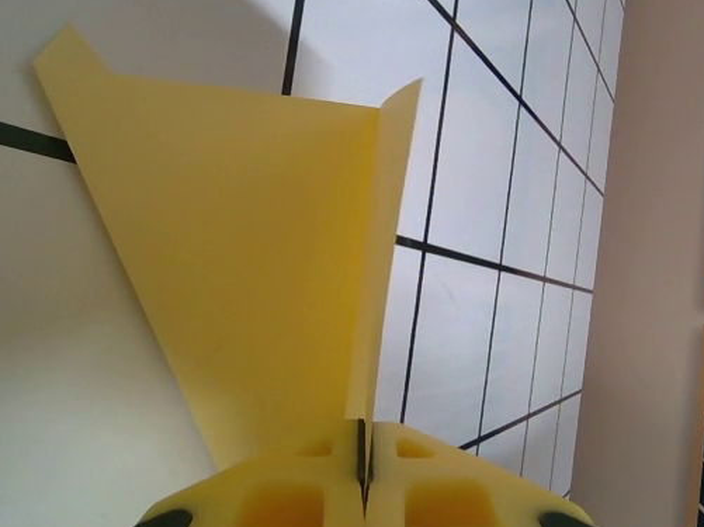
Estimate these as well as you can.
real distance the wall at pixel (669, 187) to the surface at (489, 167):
40.7 centimeters
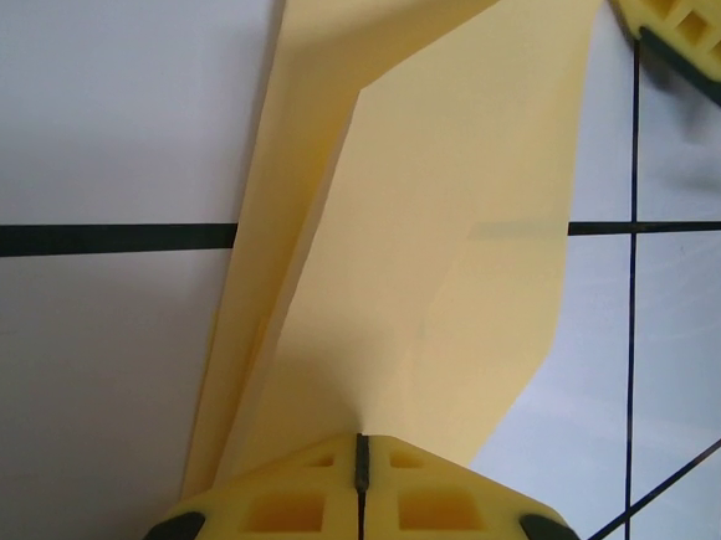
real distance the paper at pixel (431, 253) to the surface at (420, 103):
2.9 centimeters
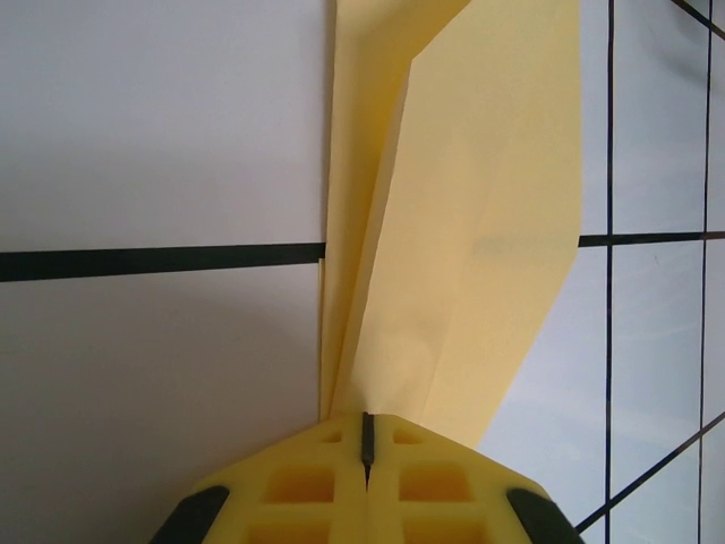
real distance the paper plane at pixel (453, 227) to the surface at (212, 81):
5.7 centimeters
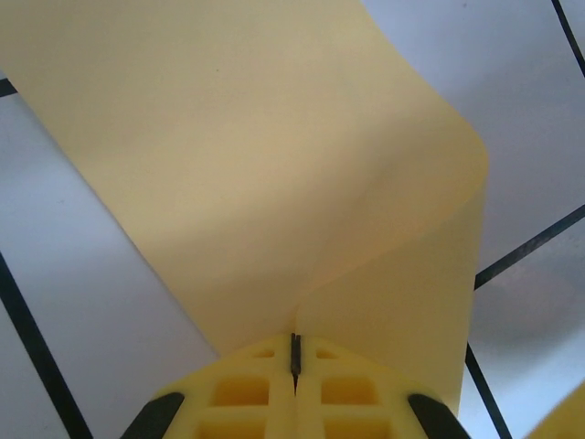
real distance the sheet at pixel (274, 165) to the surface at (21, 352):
7.3 centimeters
